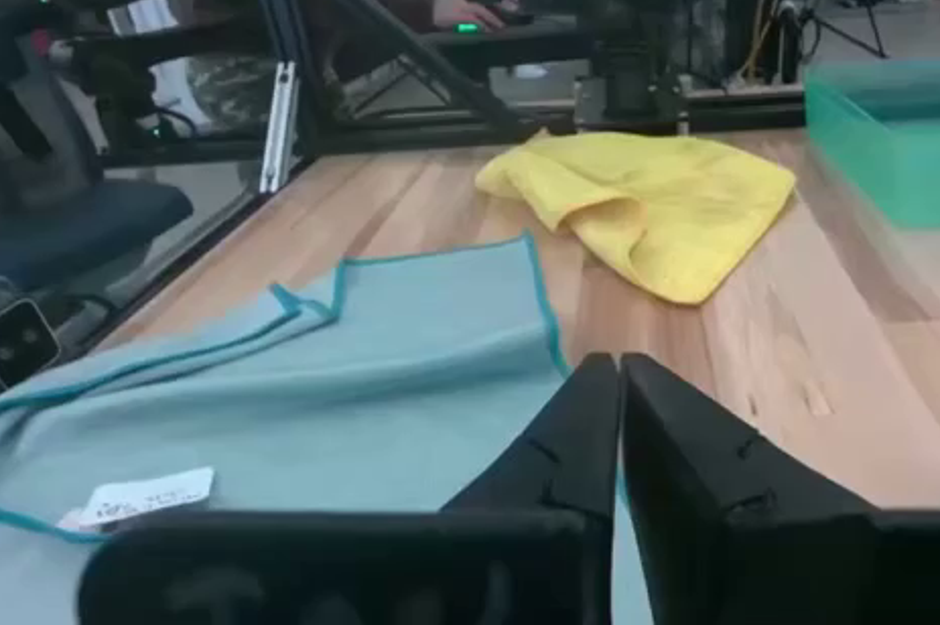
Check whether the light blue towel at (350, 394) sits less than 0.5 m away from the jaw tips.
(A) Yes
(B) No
A
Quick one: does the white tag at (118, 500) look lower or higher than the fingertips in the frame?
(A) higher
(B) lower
B
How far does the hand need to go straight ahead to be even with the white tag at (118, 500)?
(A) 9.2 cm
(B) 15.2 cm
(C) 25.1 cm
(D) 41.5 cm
B
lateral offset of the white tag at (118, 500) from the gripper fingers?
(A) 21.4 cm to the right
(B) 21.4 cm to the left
B
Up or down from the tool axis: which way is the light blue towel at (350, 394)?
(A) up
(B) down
B
